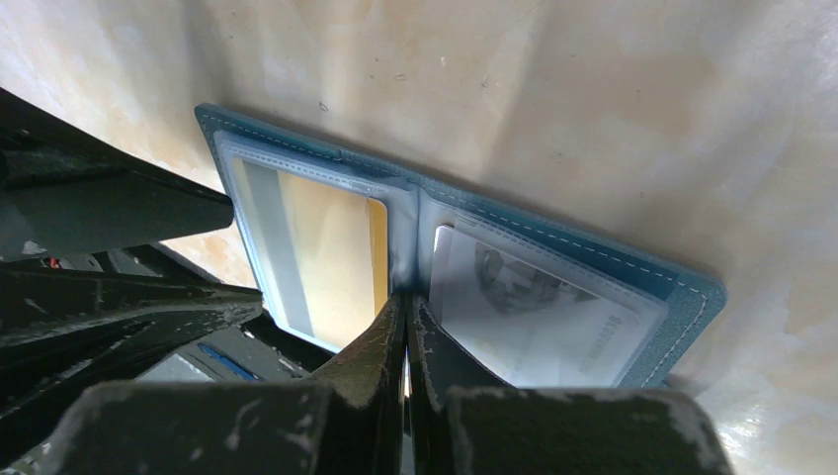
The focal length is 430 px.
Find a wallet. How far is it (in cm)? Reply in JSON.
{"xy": [580, 312], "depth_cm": 11.0}
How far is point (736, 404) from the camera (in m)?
0.111
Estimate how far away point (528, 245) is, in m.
0.108
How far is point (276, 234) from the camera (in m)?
0.151
